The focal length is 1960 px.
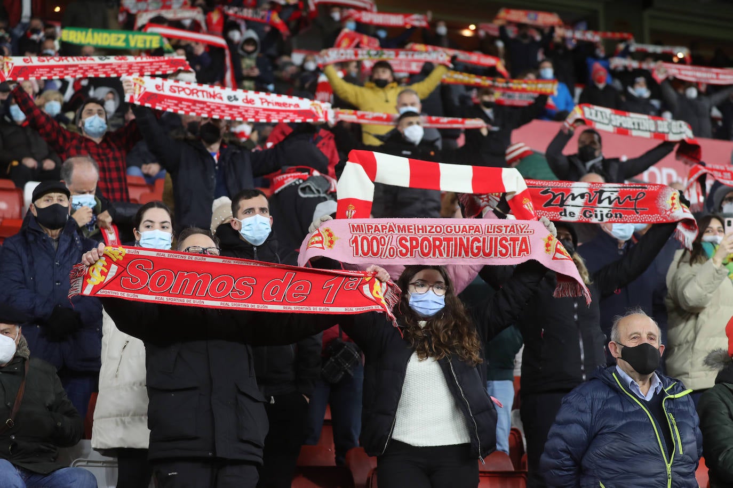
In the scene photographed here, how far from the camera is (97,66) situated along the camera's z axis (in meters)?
15.4

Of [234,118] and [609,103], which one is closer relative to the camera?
[234,118]

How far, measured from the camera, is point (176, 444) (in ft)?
27.2

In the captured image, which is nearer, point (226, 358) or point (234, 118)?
point (226, 358)

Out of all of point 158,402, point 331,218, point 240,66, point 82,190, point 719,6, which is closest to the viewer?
point 158,402

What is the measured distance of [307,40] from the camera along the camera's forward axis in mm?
35406

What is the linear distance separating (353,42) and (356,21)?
3.05 metres

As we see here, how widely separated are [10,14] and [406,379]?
59.1 feet

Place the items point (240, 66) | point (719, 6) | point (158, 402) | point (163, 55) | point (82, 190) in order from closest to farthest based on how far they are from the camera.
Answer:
point (158, 402) → point (82, 190) → point (163, 55) → point (240, 66) → point (719, 6)

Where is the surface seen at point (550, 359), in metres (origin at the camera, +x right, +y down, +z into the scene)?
(1.04, 0.65, 11.05)

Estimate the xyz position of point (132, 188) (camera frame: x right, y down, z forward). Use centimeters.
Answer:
(-230, -55, 1920)

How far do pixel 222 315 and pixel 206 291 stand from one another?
0.14 meters

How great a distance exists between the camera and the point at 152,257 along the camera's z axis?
29.5 feet

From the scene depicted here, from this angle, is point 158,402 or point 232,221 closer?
point 158,402

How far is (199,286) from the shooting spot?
29.4 ft

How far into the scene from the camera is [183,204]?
1444cm

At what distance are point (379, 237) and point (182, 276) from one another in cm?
151

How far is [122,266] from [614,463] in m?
2.40

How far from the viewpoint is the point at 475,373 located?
31.3ft

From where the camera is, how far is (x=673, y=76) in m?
28.9

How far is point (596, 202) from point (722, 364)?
7.90 ft

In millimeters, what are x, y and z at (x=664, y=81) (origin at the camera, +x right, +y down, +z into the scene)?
(4364, -2387, 28719)

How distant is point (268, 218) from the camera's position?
10.4 meters
